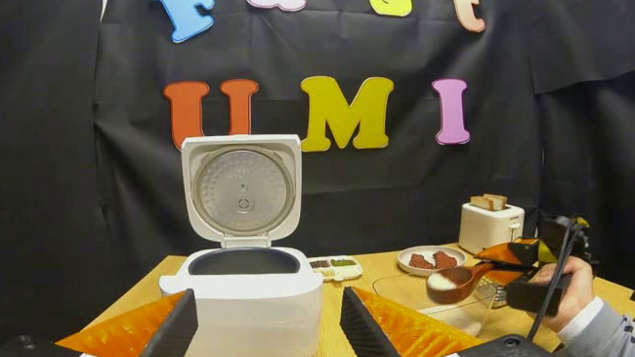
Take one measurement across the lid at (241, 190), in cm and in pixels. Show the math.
Physical size ≈ 22.0 cm
Edge pixels: (185, 190), (299, 190)
Size in pixels = 299 − 185 = 114 px
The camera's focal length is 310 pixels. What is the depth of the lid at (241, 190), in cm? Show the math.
Depth = focal length × physical size ÷ size in pixels = 310 × 22.0 ÷ 114 = 59.8 cm
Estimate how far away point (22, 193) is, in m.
0.63
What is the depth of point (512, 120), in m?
0.97
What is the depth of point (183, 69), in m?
0.99
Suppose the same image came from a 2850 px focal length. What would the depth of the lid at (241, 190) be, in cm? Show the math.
Depth = focal length × physical size ÷ size in pixels = 2850 × 22.0 ÷ 114 = 550.0 cm
